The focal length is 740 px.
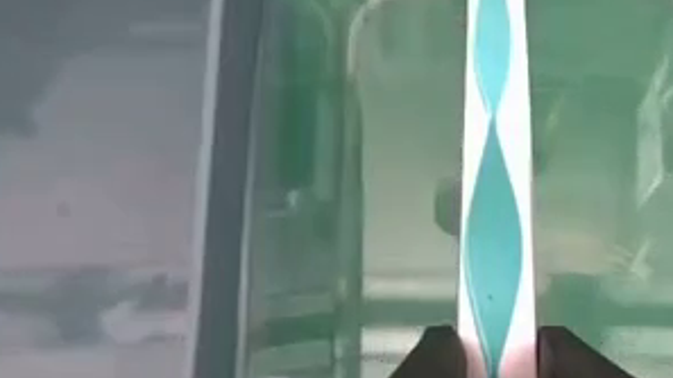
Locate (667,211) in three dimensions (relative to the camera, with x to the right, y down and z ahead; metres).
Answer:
(0.115, 0.008, 0.243)

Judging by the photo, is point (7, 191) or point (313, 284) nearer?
point (313, 284)

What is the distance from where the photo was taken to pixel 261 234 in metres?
0.262

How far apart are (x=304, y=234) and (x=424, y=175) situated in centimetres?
4.7

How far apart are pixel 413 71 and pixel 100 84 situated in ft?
0.394

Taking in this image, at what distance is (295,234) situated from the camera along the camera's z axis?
0.858ft

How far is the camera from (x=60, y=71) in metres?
0.301

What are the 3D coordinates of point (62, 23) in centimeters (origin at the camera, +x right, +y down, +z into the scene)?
(-10.6, -6.4, 30.6)

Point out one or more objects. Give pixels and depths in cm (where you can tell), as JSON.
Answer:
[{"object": "teal-and-white handle", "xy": [492, 159], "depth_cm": 11.3}, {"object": "clear bin", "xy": [635, 159]}]

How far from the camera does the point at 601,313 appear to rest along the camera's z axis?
0.772ft

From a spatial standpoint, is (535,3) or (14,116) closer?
(535,3)

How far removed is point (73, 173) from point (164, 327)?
0.070 m

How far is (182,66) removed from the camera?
0.293 metres

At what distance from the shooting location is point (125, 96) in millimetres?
293

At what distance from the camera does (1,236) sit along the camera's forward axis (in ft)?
0.930

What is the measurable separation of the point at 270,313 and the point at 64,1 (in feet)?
0.505

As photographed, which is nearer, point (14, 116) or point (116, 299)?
point (116, 299)

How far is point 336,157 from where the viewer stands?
270 mm
